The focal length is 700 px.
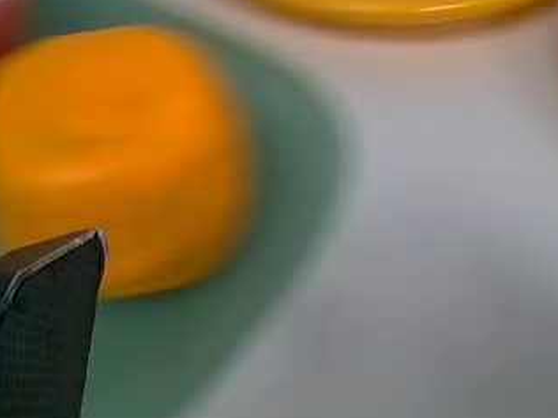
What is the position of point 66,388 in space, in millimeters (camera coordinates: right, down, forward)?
(-26, 22, 85)

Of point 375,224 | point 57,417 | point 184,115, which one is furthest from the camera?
point 375,224

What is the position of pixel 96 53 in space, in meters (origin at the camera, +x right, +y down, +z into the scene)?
(-0.044, -0.038, 0.168)

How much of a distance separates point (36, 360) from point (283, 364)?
105 mm

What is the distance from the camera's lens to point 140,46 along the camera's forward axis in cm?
16.9

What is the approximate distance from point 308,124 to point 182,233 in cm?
8.1

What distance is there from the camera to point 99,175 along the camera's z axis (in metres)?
0.148

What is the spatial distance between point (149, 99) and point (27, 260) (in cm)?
8.4

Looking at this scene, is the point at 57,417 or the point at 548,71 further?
the point at 548,71

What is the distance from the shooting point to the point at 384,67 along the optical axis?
0.247 m

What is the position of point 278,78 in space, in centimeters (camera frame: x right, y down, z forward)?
(0.0, -4.6, 24.4)

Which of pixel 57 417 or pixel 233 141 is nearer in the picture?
pixel 57 417

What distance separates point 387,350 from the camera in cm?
17.4

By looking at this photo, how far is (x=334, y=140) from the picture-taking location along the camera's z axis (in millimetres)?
224

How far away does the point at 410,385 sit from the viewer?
16.6 cm

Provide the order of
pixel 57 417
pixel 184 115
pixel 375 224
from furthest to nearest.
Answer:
pixel 375 224
pixel 184 115
pixel 57 417

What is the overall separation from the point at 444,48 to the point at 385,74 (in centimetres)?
2.6

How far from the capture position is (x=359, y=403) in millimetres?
166

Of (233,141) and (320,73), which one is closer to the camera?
(233,141)

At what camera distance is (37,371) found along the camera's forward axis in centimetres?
7.6

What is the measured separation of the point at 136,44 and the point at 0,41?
0.069 m

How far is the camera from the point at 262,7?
0.276 metres

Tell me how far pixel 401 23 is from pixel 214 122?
0.124 m
